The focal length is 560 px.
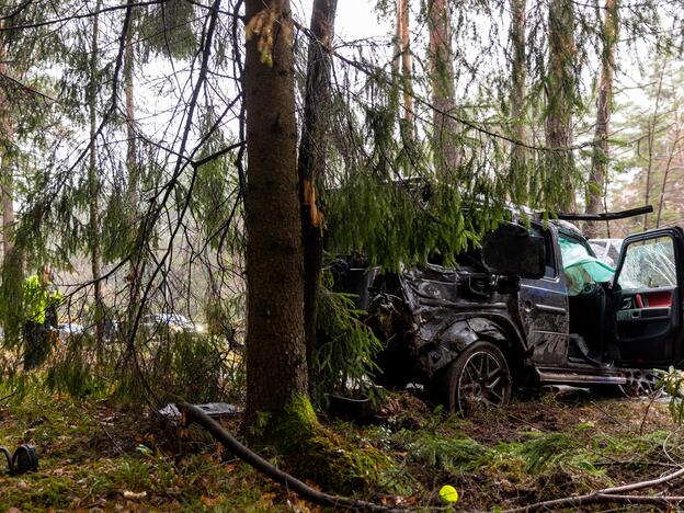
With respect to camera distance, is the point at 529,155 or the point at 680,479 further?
the point at 529,155

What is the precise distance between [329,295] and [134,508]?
2.30m

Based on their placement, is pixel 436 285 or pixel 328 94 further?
pixel 436 285

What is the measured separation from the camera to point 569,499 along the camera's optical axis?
2749 millimetres

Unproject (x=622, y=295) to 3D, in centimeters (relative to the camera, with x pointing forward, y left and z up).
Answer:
(674, -337, -47)

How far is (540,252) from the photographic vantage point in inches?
238

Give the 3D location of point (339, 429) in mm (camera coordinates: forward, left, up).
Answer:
(4329, 20, -1326)

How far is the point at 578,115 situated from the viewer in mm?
4338

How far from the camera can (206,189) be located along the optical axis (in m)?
4.72

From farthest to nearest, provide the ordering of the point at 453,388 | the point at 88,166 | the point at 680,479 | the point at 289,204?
the point at 453,388 → the point at 88,166 → the point at 289,204 → the point at 680,479

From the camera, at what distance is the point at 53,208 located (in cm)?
436

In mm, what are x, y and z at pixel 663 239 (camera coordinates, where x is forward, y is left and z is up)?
(6484, -3732, 197)

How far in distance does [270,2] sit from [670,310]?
533 cm

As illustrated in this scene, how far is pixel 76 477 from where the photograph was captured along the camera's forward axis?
321 centimetres

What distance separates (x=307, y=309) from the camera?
4.21 metres

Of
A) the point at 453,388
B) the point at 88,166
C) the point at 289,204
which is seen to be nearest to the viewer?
the point at 289,204

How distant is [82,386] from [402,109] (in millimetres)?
3194

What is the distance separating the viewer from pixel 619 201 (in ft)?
91.2

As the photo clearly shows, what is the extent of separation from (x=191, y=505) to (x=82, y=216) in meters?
2.67

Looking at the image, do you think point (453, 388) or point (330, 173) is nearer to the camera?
point (330, 173)

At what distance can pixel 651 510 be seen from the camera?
2.77m

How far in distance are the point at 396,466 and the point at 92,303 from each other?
2.71m

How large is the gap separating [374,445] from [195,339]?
1687mm
